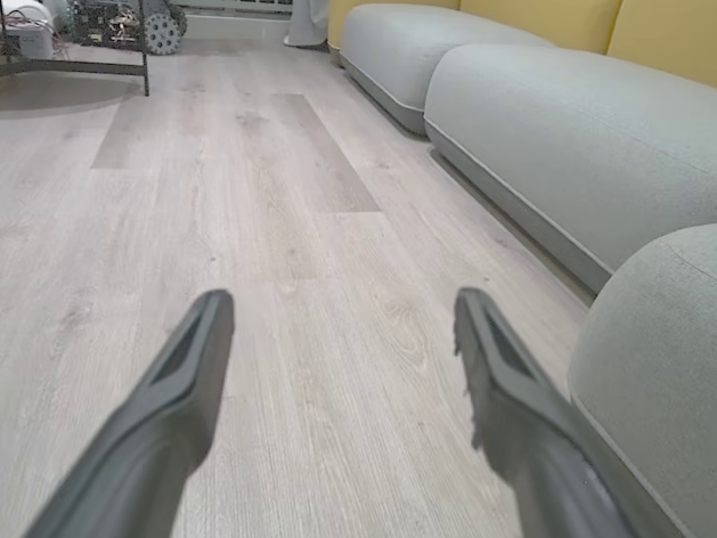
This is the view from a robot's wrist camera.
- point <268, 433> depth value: 75 centimetres
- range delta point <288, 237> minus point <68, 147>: -37 centimetres
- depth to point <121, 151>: 160 centimetres
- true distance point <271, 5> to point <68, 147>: 241 centimetres
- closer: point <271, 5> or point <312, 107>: point <312, 107>
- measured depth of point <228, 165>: 157 centimetres
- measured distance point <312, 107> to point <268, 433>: 164 centimetres
